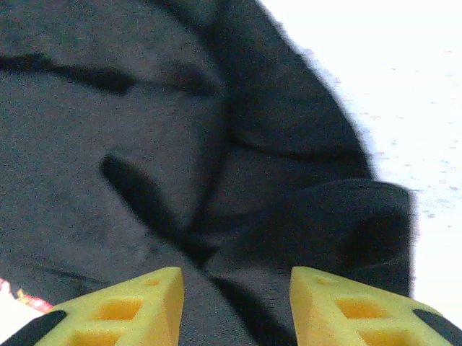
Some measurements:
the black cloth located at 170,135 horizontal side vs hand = left
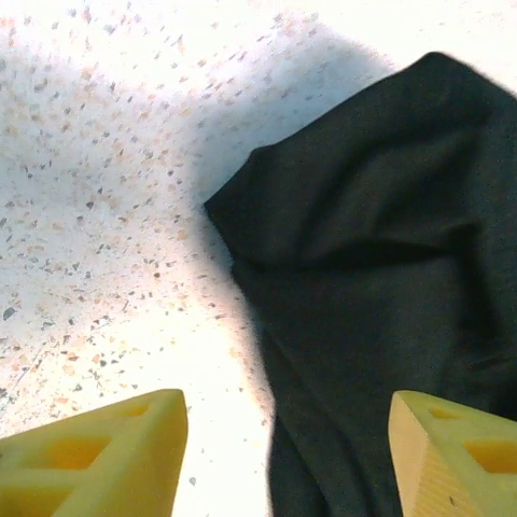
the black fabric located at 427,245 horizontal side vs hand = right
